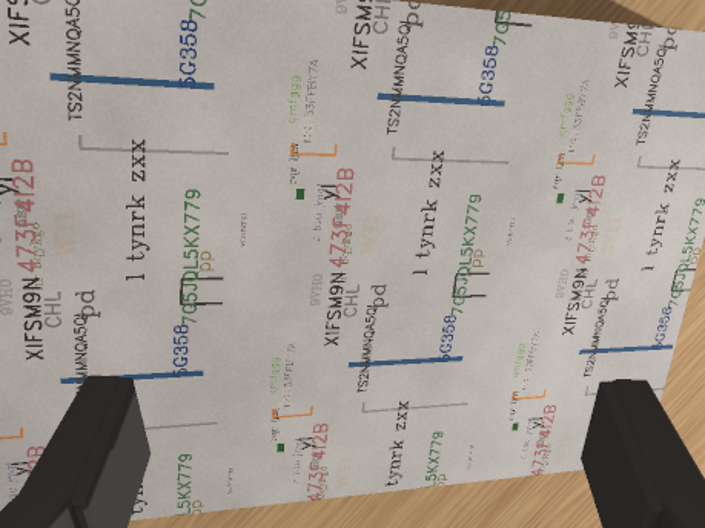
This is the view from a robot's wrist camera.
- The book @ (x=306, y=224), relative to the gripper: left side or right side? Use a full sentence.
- Measured against the claw, the book @ (x=306, y=224) lies left.
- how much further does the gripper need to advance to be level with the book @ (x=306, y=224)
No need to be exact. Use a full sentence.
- In the pointing direction, the distance still to close between the jaws and the book @ (x=306, y=224) is 8 cm.
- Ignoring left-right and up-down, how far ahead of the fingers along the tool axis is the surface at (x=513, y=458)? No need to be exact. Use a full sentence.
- Only counting the approach direction, the surface at (x=513, y=458) is forward of the fingertip plane by 8 cm.
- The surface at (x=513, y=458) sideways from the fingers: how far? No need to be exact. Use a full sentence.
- The sideways correction needed to align the end effector with the surface at (x=513, y=458) is 5 cm to the right.
